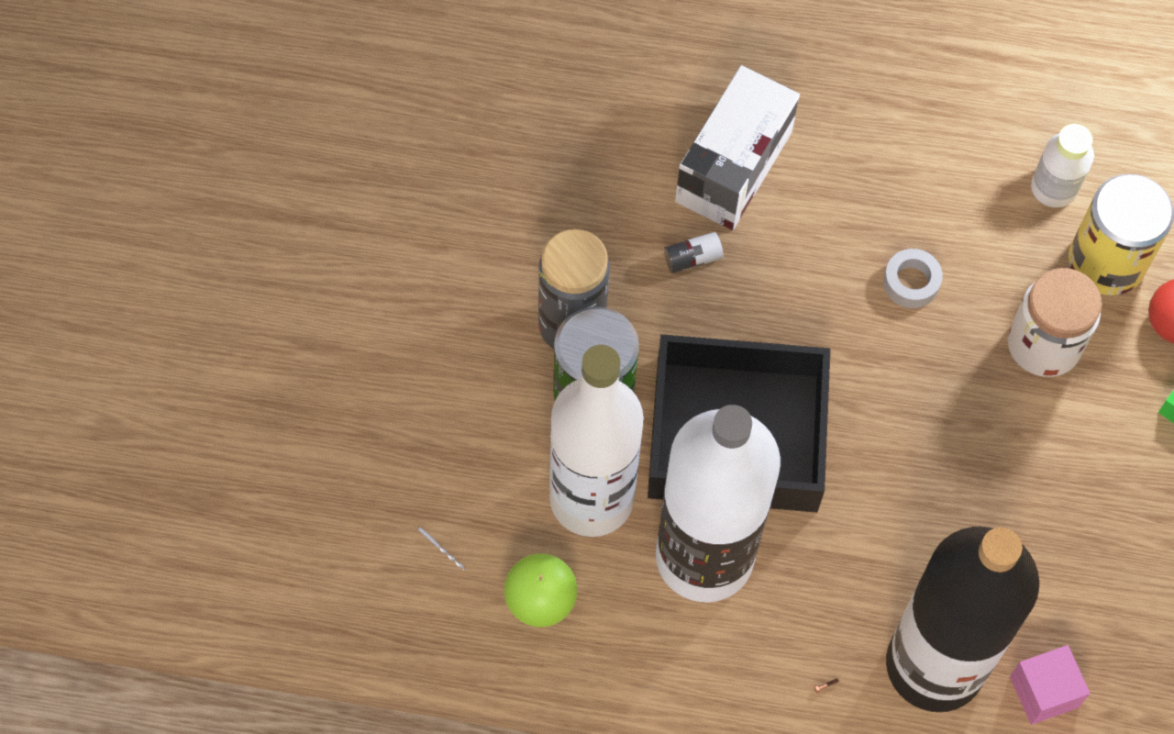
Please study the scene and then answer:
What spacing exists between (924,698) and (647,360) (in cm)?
40.3

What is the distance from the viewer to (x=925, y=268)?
2173mm

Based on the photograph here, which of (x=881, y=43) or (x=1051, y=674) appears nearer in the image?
(x=1051, y=674)

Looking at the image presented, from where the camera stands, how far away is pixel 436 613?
80.32 inches

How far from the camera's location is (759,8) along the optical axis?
2.30 meters

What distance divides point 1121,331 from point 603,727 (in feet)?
2.02

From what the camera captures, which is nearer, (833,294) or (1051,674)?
(1051,674)

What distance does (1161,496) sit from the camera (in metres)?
2.10

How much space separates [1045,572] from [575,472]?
1.468 feet

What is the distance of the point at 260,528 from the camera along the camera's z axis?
2.07 m

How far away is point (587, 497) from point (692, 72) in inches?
19.68

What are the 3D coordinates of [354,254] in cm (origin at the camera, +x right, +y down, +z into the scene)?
(-21.8, -10.5, 217.8)

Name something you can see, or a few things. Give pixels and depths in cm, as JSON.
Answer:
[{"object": "jar", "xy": [1055, 322], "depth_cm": 205.7}]

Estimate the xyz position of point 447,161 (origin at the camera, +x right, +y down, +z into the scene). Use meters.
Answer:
(-0.134, -0.197, 2.220)

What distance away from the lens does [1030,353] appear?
211.0 cm

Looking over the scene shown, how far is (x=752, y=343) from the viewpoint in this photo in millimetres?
2091

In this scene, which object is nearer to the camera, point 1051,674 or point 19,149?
point 1051,674

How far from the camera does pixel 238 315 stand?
84.67 inches
